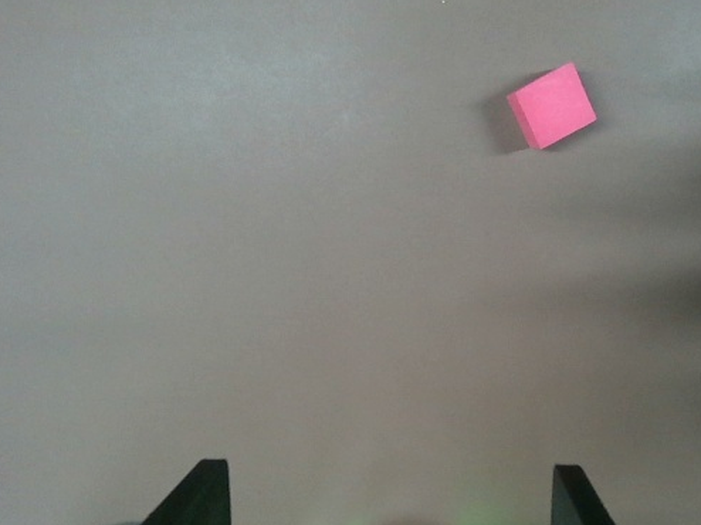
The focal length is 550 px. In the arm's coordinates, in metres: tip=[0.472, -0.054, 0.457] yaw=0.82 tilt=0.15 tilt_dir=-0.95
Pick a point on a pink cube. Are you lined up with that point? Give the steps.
Pink cube: at (551, 104)
Going straight down, the gripper lands at: (428, 244)
Error right in the image ~ 0.119 m
Error up in the image ~ 0.142 m
Image right, in the arm's axes = (cos(yaw), sin(yaw)) = (cos(0.82), sin(0.82)) = (0.682, 0.731)
Image up, in the arm's axes = (-sin(yaw), cos(yaw)) = (-0.731, 0.682)
Move = error right * image right + error up * image up = 0.119 * (0.682, 0.731) + 0.142 * (-0.731, 0.682) = (-0.023, 0.184) m
Goal = tip + move = (0.472, -0.054) + (-0.023, 0.184) = (0.449, 0.130) m
Length of the move = sqrt((-0.023)**2 + 0.184**2) = 0.185 m
Lined up (within 0.02 m)? 0.185 >= 0.02, so no
